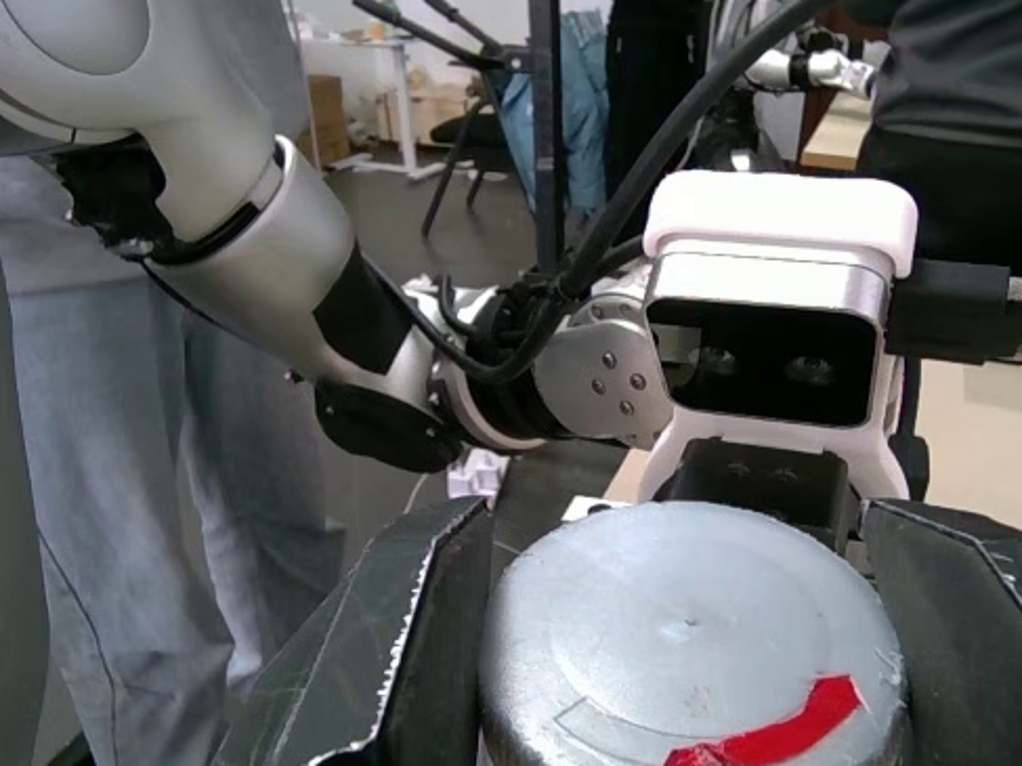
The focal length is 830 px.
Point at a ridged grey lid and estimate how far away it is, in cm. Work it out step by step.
Location: (687, 678)
Endpoints: (480, 676), (901, 725)
Apparent size = sqrt((901 - 480)^2 + (725 - 676)^2) = 424 px
Real size ≈ 4.1 cm
Distance from the camera = focal length * real size / apparent size = 830 * 4.1 / 424 = 8.0 cm
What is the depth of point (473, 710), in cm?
8.4
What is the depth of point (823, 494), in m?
0.162
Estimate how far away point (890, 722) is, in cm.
7.8
